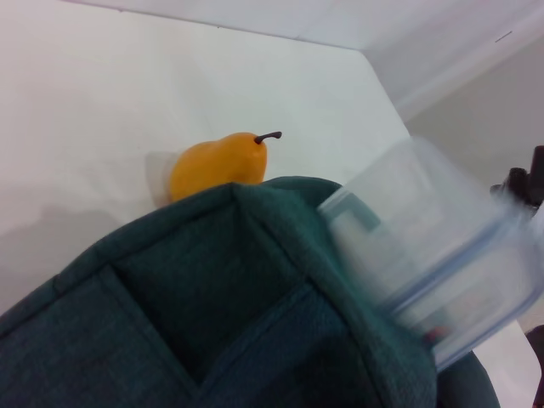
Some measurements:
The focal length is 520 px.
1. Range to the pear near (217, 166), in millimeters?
361 millimeters
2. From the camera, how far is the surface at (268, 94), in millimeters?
580 millimeters
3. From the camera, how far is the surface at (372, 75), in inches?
33.7 inches
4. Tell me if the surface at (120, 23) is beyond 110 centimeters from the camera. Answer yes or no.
no
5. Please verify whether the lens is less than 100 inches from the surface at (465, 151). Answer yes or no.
yes
